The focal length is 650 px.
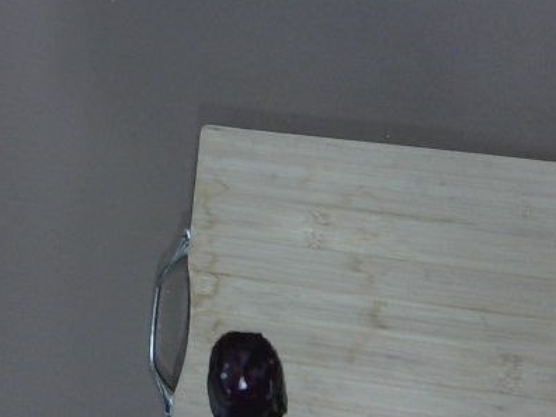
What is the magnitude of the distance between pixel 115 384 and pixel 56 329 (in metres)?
0.05

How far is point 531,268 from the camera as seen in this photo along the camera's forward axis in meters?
0.38

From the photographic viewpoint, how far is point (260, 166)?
0.38 meters

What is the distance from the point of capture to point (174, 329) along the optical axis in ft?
1.31

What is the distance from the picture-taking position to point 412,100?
0.39 m

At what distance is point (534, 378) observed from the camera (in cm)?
38.5

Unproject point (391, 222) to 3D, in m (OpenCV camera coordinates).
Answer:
(0.063, 0.008, 0.377)

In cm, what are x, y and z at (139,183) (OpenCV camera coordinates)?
(-8.4, -1.5, 39.3)

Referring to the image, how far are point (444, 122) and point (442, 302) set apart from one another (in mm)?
103

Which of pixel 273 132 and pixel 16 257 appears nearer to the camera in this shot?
pixel 273 132

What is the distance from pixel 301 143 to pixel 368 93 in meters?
0.05

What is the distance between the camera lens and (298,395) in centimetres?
39.0

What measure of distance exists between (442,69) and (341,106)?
61mm

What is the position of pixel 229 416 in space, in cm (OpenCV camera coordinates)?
(-1.4, 5.8, 18.6)

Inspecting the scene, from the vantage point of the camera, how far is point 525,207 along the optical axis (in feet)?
1.23

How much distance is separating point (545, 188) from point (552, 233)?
2.5 centimetres

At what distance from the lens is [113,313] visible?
40.2 cm

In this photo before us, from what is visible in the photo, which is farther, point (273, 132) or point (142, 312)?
point (142, 312)

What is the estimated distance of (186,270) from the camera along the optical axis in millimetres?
396

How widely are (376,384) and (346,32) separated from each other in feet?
0.67
